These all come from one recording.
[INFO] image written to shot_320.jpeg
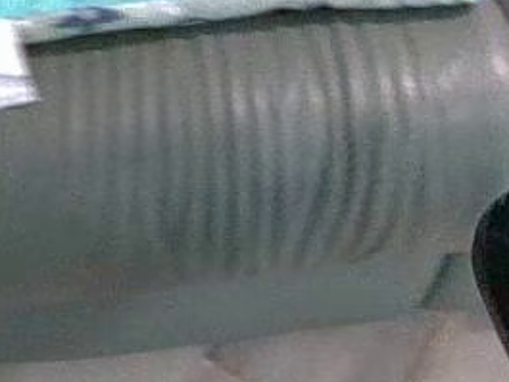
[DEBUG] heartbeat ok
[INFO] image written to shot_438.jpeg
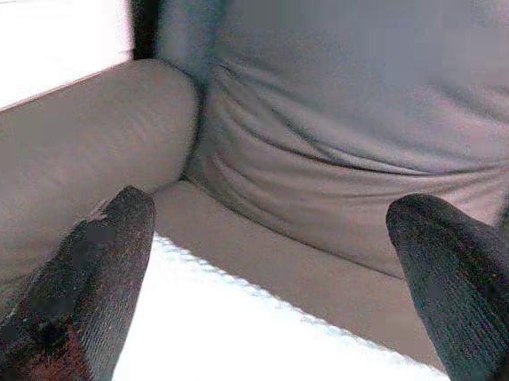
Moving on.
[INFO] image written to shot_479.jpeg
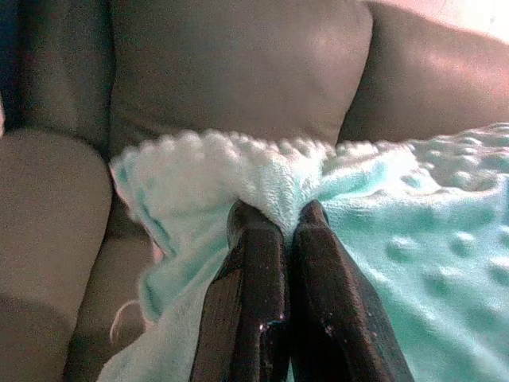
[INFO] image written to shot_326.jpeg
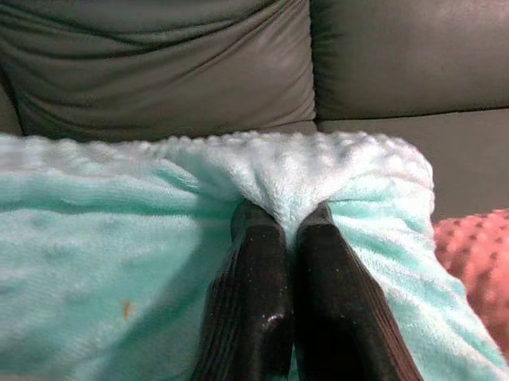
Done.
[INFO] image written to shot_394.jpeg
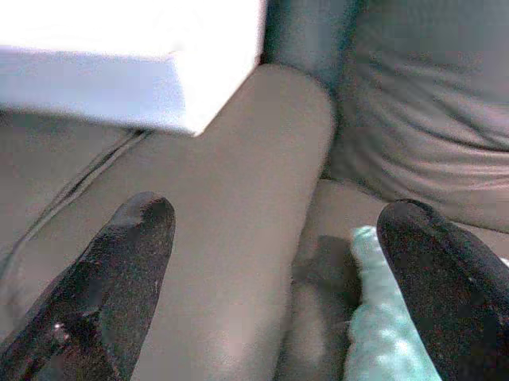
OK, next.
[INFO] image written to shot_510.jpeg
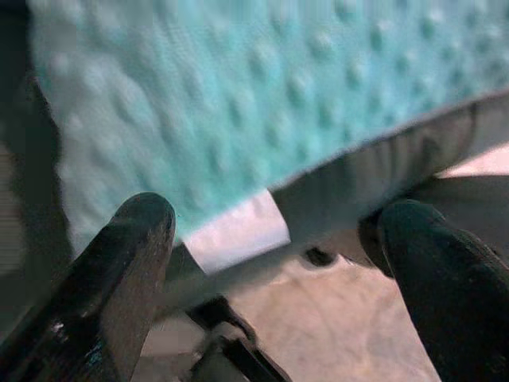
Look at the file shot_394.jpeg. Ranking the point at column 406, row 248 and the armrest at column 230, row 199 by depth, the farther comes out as the armrest at column 230, row 199.
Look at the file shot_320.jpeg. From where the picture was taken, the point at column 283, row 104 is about 54.8 cm away.
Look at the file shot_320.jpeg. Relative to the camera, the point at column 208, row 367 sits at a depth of 89.0 cm.
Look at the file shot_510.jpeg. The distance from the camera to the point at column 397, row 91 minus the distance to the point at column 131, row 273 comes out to 9.7 cm.
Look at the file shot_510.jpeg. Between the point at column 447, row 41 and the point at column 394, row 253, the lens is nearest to the point at column 394, row 253.
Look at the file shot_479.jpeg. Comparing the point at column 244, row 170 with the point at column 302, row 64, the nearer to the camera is the point at column 244, row 170.
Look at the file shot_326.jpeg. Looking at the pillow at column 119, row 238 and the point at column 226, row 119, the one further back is the point at column 226, row 119.
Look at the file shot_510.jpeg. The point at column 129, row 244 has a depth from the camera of 6.9 cm.
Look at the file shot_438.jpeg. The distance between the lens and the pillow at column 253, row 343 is 32.5 cm.
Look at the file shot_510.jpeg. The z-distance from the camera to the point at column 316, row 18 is 11.9 cm.
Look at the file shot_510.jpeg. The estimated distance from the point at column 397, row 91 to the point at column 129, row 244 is 15.2 cm.
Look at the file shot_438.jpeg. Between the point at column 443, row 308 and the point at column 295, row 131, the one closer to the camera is the point at column 443, row 308.
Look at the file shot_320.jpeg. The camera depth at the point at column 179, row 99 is 53.8 cm.
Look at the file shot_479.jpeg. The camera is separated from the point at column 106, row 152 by 64.8 cm.
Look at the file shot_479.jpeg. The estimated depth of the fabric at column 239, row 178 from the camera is 9.8 cm.
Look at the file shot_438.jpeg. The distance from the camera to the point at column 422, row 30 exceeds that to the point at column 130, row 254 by 33.6 cm.
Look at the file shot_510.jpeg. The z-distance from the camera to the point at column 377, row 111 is 16.4 cm.
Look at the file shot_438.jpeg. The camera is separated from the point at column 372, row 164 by 50.2 cm.
